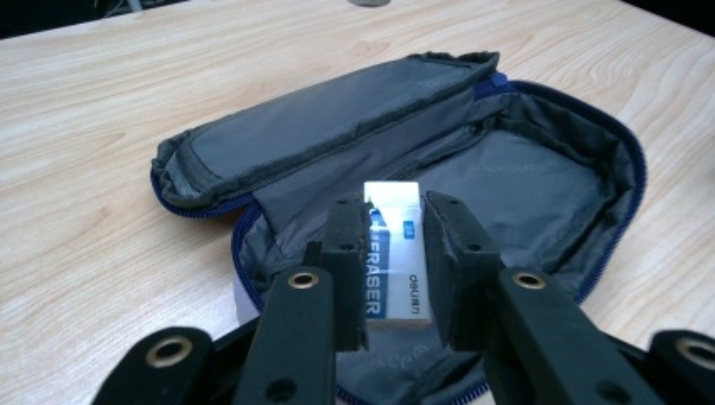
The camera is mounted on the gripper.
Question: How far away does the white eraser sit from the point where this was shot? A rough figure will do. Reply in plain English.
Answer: The white eraser appears at a camera distance of 4 in.

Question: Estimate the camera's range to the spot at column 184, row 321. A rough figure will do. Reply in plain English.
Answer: In this image, the depth of the spot at column 184, row 321 is roughly 7 in.

